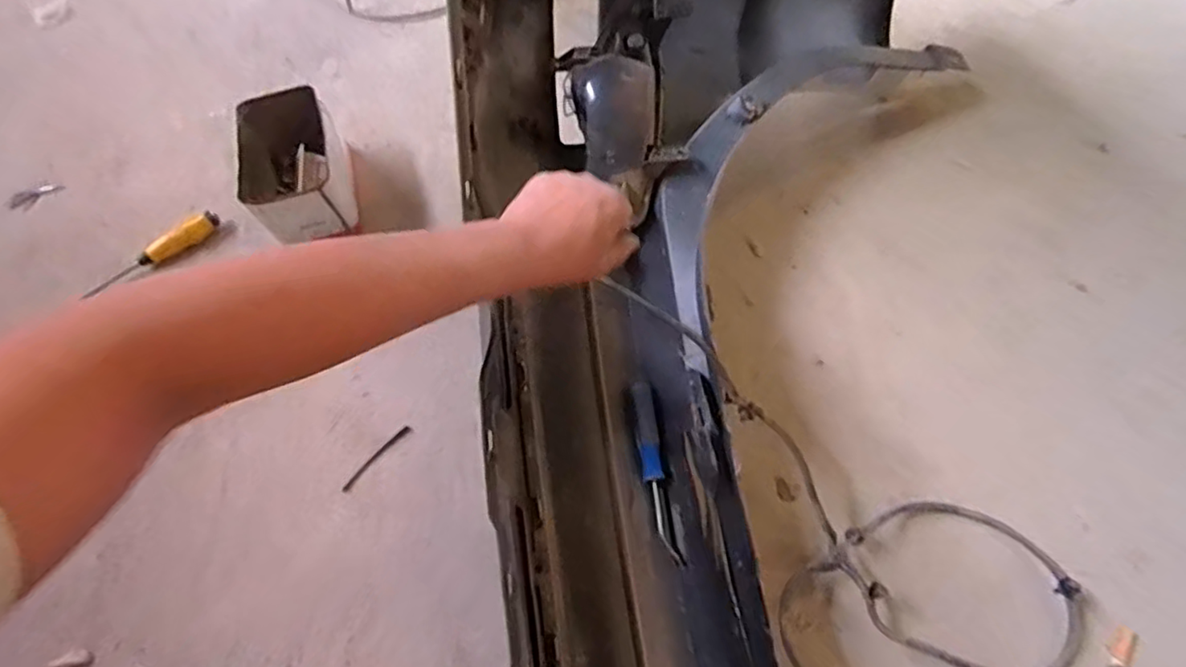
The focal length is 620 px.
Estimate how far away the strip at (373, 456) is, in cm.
68.1
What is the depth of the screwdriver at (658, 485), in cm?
62.6
